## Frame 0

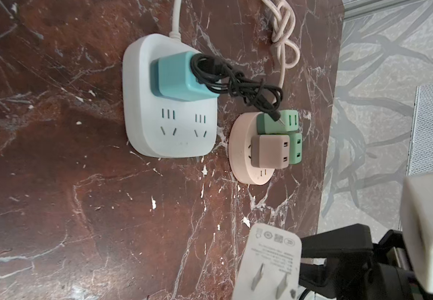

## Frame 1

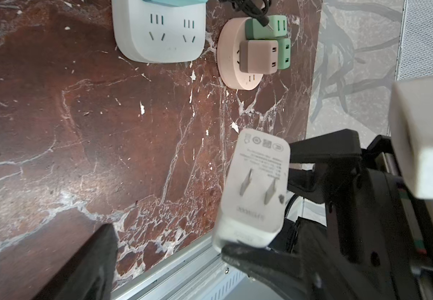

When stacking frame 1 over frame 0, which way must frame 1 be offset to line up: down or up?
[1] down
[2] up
[1]

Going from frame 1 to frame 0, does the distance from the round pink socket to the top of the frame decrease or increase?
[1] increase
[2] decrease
[1]

